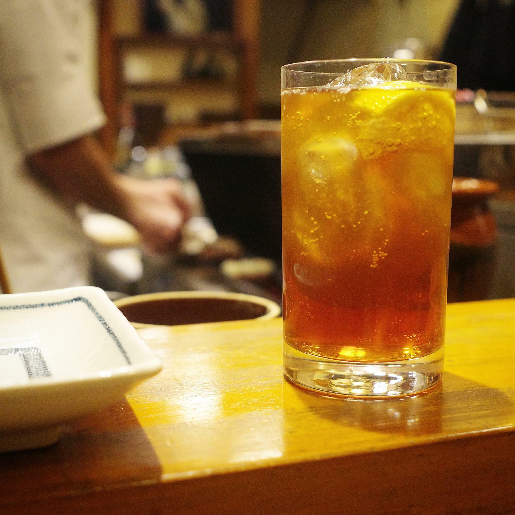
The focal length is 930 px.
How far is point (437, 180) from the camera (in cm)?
37.6
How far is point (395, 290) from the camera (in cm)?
37.1
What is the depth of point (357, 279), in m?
0.370
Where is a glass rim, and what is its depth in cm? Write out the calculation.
Position in the image: (361, 60)
Edge pixels: (280, 68), (455, 65)
Apparent size = √((455 − 280)² + (68 − 65)²) = 175 px
Actual size ≈ 6.9 cm
Distance = focal length × actual size ÷ apparent size = 930 × 6.9 ÷ 175 = 36.7 cm
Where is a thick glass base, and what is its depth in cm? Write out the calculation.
Position in the image: (361, 375)
Edge pixels: (284, 371), (440, 376)
Apparent size = √((440 − 284)² + (376 − 371)²) = 156 px
Actual size ≈ 6.3 cm
Distance = focal length × actual size ÷ apparent size = 930 × 6.3 ÷ 156 = 37.6 cm
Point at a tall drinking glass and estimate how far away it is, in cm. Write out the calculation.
Position in the image: (366, 224)
Edge pixels: (361, 394), (368, 59)
Apparent size = √((368 − 361)² + (394 − 59)²) = 335 px
Actual size ≈ 13.4 cm
Distance = focal length × actual size ÷ apparent size = 930 × 13.4 ÷ 335 = 37.2 cm
